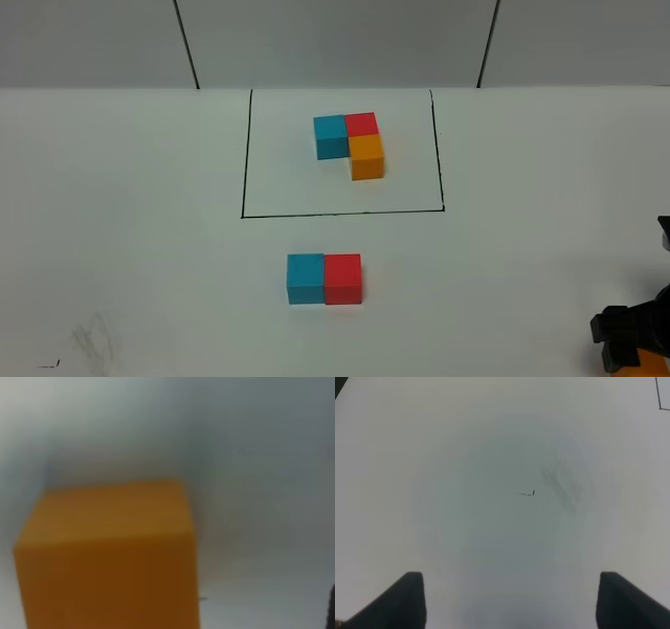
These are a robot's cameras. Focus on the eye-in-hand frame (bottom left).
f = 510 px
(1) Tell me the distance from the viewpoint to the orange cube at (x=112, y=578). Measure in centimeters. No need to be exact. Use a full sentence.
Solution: The orange cube at (x=112, y=578) appears at a camera distance of 12 centimeters.
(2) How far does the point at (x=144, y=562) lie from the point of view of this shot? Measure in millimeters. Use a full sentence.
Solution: Looking through the camera, the point at (x=144, y=562) is about 118 millimeters away.
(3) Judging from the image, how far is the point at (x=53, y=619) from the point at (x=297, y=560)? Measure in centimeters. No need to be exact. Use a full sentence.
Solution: The straight-line distance between the point at (x=53, y=619) and the point at (x=297, y=560) is 8 centimeters.
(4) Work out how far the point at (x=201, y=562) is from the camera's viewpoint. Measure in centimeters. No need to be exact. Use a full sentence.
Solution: From where the picture was taken, the point at (x=201, y=562) is about 16 centimeters away.
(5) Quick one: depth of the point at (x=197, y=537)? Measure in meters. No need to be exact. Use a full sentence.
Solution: The point at (x=197, y=537) lies at roughly 0.16 meters from the camera.
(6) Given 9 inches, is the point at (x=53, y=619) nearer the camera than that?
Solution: yes
